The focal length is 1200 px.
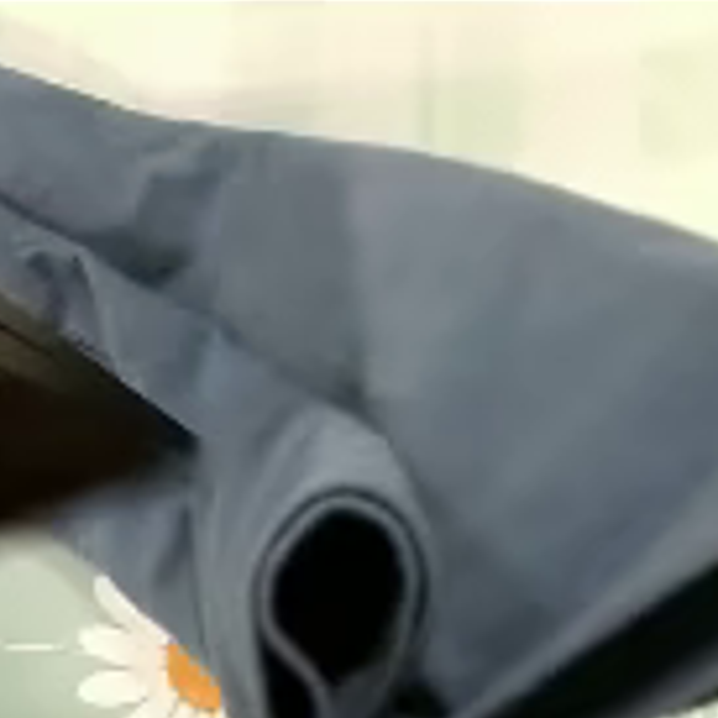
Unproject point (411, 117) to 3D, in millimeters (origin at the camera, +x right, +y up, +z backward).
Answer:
(20, 91, -474)

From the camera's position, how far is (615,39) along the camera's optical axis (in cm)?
44.8

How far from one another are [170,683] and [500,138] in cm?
24.3

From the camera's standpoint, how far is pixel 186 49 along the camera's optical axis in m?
0.517

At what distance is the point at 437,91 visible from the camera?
18.56 inches

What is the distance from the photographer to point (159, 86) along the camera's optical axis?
52.0cm

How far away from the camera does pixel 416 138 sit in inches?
18.55

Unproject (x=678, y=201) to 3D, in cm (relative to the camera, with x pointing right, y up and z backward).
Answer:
(11.0, 5.4, -42.9)

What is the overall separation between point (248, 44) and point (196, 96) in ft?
0.099

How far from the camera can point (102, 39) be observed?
535mm

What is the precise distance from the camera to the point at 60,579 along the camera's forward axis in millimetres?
491

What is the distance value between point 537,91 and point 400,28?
0.204 ft

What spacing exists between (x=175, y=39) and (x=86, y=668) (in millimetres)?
265

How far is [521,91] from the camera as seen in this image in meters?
0.459

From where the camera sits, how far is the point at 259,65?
0.502m

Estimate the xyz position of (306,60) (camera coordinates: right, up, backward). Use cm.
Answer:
(-2.1, 11.8, -49.4)

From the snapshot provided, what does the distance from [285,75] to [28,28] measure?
13.4 cm

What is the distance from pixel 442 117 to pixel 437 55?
2.5cm
